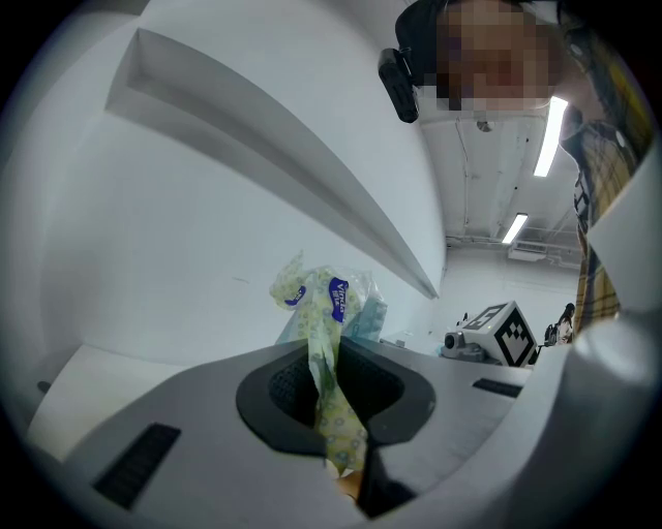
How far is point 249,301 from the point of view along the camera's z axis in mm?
433

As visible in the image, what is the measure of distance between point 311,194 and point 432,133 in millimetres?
1930

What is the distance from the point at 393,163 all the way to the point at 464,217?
9.828 ft

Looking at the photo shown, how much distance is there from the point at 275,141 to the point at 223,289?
460mm

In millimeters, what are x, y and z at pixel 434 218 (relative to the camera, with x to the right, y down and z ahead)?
(1340, -572, 1764)

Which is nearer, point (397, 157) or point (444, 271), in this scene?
point (397, 157)

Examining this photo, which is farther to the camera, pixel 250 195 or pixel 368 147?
pixel 368 147

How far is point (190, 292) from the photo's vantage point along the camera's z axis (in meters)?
0.31

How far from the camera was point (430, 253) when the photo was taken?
1.67 meters

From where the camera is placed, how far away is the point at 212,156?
0.30 m

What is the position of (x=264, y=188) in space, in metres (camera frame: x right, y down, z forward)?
(-0.199, -0.221, 0.418)

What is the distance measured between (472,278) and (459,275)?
33.7 cm

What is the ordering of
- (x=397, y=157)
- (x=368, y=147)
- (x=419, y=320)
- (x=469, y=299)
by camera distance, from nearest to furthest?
1. (x=368, y=147)
2. (x=397, y=157)
3. (x=419, y=320)
4. (x=469, y=299)

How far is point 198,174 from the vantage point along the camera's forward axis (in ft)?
0.93

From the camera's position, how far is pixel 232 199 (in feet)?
1.18

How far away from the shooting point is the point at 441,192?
2.19 m

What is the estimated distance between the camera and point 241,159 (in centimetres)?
35.3
